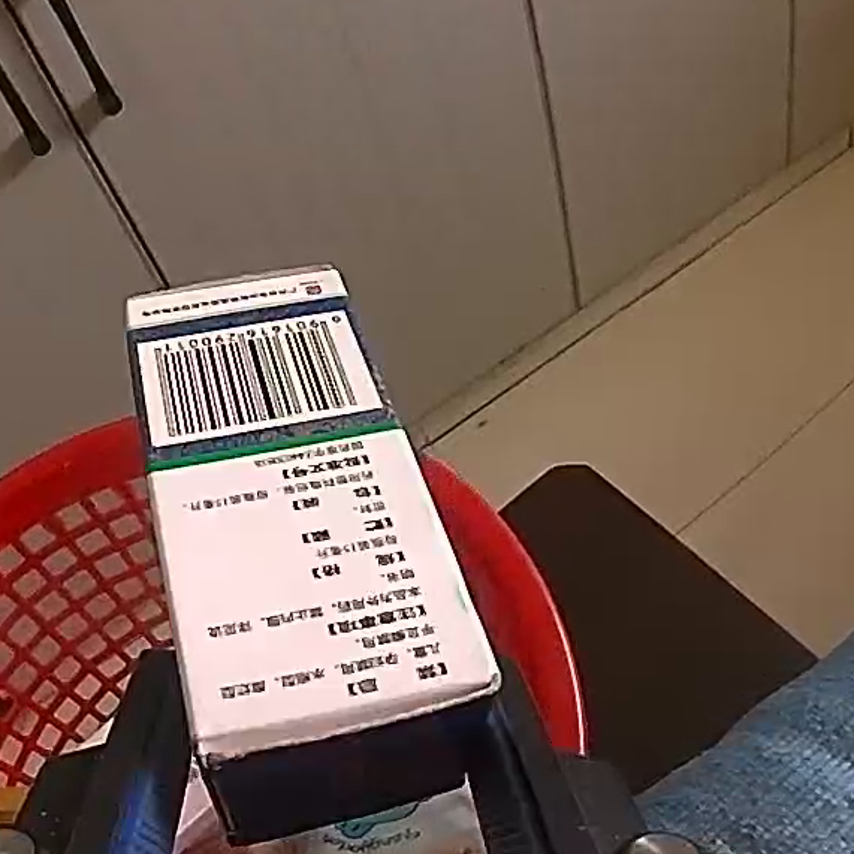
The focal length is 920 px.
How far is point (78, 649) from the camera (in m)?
0.294
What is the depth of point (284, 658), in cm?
10.1
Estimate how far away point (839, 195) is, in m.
1.064
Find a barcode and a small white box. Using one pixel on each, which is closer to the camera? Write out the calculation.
Barcode: pixel (299, 368), depth ≈ 13.0 cm
Small white box: pixel (323, 618), depth ≈ 10.5 cm
Depths: 10.5 < 13.0
Answer: small white box
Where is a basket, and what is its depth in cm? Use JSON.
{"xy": [41, 597], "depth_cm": 28.2}
